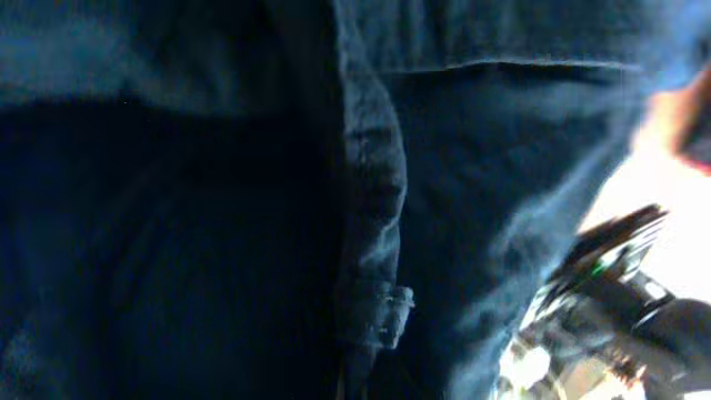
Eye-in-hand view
| the surface at (634, 238) camera range (inches) | 18.8 |
| the surface at (649, 330) depth estimate (inches) | 14.5 |
| Euclidean distance the surface at (564, 286) to the surface at (618, 281) (inches) | 2.6 |
